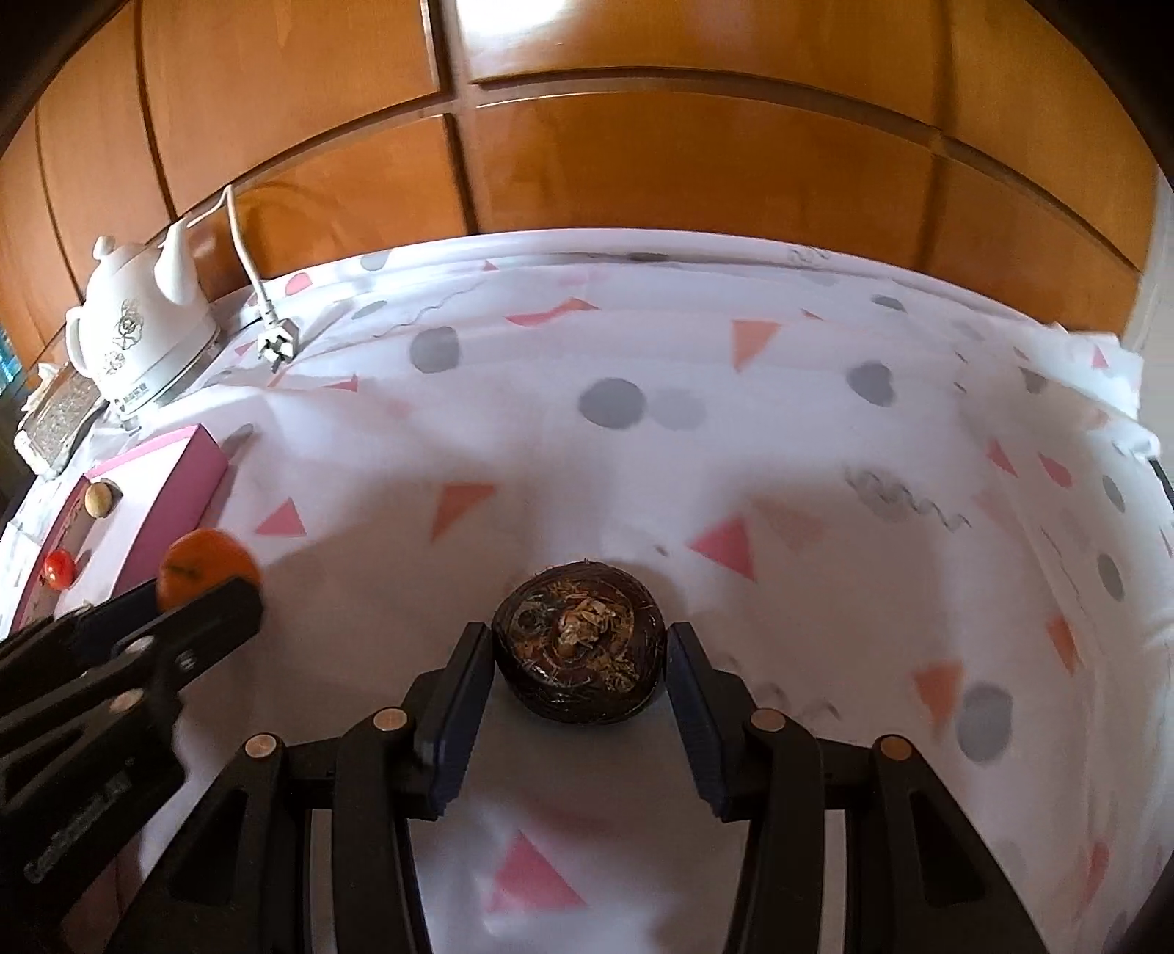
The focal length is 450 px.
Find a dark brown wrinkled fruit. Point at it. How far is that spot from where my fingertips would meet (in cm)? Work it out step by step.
Where the fingertips would meet: pixel (579, 637), depth ~ 12.9 cm
Dark brown wrinkled fruit: pixel (580, 630), depth ~ 10.6 cm
Forward = object depth - fingertip depth = 10.6 - 12.9 = -2.3 cm
Right of the fingertips ~ 0.0 cm
Down from the fingertips ~ -0.8 cm
Total distance = sqrt(forward**2 + right**2 + down**2) = sqrt((-2.3)**2 + 0.0**2 + (-0.8)**2) = 2.4 cm
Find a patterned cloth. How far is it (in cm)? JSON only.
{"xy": [894, 494], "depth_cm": 15.7}
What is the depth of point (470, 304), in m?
0.266
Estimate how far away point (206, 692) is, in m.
0.115
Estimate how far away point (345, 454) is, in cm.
18.8
